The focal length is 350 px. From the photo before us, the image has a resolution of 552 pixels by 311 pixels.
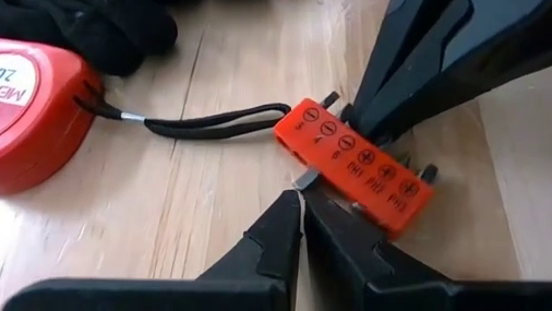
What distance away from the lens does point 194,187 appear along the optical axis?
0.118 m

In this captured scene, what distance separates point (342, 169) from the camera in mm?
104

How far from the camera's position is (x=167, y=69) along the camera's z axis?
0.458 feet

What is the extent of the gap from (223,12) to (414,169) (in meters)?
0.100

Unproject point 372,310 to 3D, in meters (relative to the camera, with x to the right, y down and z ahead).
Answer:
(0.015, 0.024, 0.056)

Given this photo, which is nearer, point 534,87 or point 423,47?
point 423,47

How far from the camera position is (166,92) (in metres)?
0.135

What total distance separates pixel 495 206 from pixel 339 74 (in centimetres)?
6.5

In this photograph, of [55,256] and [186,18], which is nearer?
[55,256]

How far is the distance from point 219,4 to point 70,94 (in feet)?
0.234

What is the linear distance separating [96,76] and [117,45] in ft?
0.051

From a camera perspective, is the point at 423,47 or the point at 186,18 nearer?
the point at 423,47

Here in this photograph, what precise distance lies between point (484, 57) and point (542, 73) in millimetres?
60

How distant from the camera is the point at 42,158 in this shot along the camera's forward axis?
120 millimetres

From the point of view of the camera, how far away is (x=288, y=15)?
0.472 feet

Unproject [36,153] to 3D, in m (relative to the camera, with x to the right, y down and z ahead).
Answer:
(-0.081, -0.001, 0.117)

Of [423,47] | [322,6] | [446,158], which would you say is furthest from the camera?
[322,6]

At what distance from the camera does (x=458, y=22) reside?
7.9cm

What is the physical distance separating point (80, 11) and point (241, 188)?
0.308 feet

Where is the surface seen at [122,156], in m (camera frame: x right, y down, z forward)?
(-0.055, 0.000, 0.126)

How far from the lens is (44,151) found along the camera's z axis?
0.389ft

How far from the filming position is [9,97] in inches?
4.63

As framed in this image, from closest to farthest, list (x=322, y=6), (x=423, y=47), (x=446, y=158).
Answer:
(x=423, y=47) < (x=446, y=158) < (x=322, y=6)
